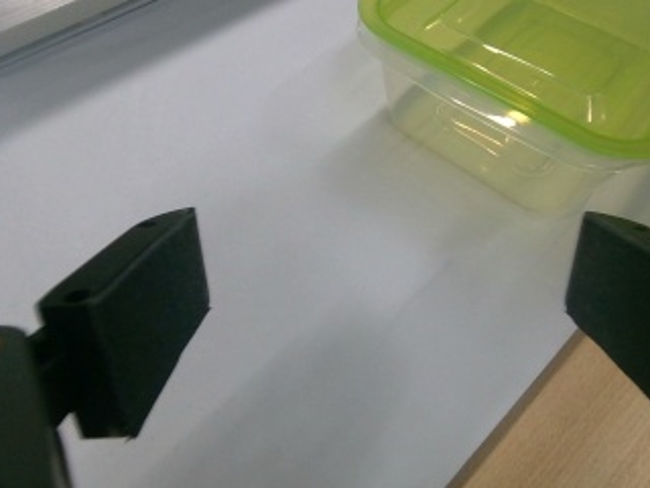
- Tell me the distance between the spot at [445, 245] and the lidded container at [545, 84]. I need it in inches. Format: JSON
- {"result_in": 4.0}
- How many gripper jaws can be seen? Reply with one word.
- Two
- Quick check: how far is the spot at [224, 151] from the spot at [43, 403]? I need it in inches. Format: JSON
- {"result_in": 5.5}
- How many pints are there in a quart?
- There are two pints in a quart.
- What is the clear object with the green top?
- A plastic food container
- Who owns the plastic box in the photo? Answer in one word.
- Unknown
